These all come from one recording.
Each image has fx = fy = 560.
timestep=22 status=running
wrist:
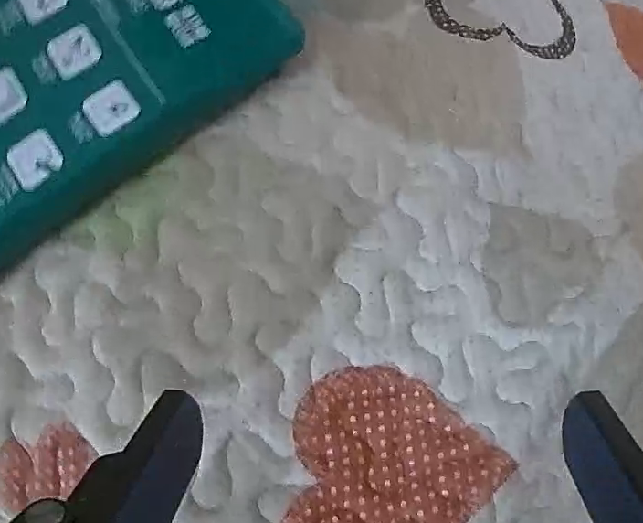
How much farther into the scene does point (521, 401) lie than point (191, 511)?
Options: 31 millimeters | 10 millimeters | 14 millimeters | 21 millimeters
31 millimeters
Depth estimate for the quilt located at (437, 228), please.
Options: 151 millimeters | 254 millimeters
254 millimeters
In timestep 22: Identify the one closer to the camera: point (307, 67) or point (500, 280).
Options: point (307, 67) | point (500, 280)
point (500, 280)
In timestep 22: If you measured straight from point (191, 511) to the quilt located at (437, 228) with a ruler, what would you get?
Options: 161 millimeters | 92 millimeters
161 millimeters
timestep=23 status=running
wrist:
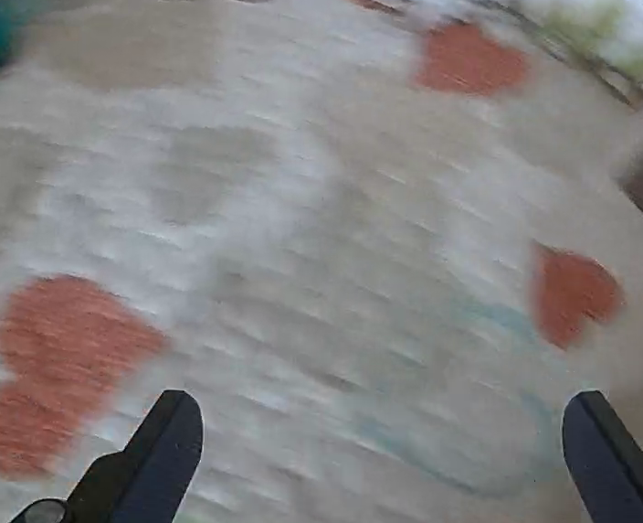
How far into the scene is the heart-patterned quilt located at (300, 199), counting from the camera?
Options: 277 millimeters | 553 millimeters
277 millimeters
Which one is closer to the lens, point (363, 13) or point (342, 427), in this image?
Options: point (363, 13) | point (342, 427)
point (342, 427)
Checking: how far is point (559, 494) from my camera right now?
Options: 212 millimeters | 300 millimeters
212 millimeters
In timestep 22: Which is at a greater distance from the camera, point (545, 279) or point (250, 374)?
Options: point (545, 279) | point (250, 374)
point (545, 279)
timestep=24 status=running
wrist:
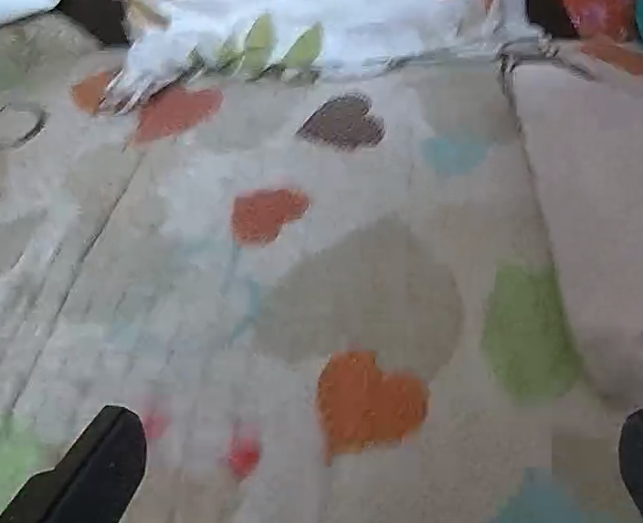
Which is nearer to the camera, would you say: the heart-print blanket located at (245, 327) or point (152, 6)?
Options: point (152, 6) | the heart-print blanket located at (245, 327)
the heart-print blanket located at (245, 327)
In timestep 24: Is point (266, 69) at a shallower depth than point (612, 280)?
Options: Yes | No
No
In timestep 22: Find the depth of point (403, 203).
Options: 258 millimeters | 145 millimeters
258 millimeters
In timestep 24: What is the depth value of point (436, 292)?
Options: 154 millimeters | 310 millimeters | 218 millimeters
310 millimeters
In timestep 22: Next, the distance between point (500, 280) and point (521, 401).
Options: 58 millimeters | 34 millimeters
58 millimeters
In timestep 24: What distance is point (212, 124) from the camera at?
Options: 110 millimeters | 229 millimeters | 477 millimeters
477 millimeters
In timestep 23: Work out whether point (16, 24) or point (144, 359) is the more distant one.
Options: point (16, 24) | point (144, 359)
point (16, 24)
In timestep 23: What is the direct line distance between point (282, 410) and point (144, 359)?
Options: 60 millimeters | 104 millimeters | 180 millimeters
60 millimeters
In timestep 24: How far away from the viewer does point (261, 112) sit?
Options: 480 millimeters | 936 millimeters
480 millimeters
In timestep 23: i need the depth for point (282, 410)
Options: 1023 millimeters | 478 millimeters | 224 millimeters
224 millimeters
